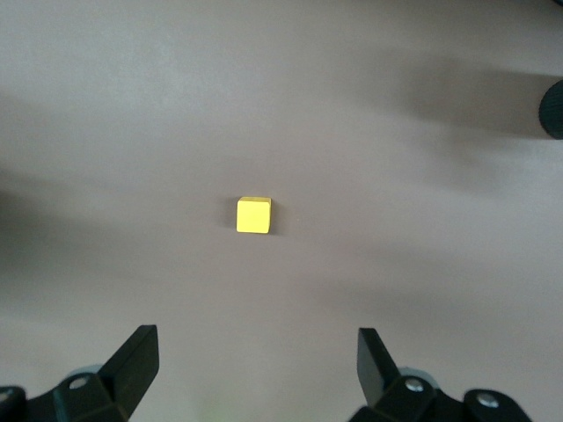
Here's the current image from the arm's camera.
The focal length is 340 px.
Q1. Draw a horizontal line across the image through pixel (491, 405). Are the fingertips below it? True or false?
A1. false

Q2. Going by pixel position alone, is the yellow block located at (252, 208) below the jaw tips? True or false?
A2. false

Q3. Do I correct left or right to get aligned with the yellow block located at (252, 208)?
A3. left

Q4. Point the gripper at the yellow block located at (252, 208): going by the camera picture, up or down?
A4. up

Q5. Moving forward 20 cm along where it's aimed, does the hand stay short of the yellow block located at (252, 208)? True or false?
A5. true

